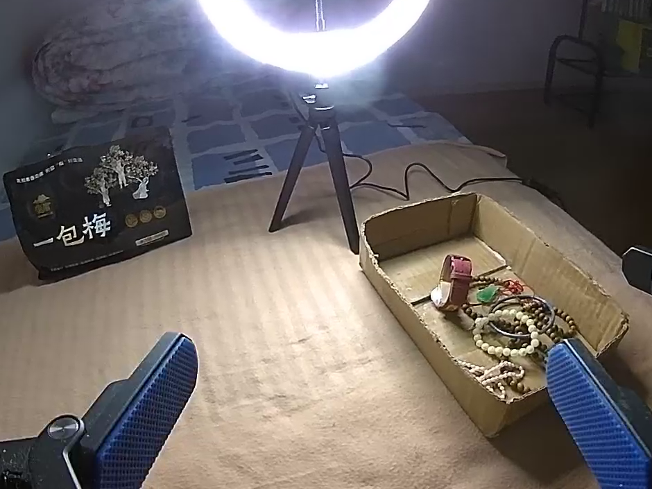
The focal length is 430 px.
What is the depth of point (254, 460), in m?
0.299
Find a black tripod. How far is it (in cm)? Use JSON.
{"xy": [322, 119], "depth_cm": 49.3}
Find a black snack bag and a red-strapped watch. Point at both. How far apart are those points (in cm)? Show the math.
Black snack bag: pixel (87, 207), depth ≈ 45.7 cm
Red-strapped watch: pixel (449, 295), depth ≈ 40.4 cm
Difference across the image ≈ 44.1 cm
Depth difference = 45.7 - 40.4 = 5.3 cm
Distance = sqrt(difference across the image^2 + depth difference^2) = sqrt(44.1^2 + 5.3^2) = 44.4 cm
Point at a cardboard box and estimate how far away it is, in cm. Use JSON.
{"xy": [406, 241], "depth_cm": 51.3}
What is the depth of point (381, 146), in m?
0.812
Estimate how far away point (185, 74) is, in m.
1.078
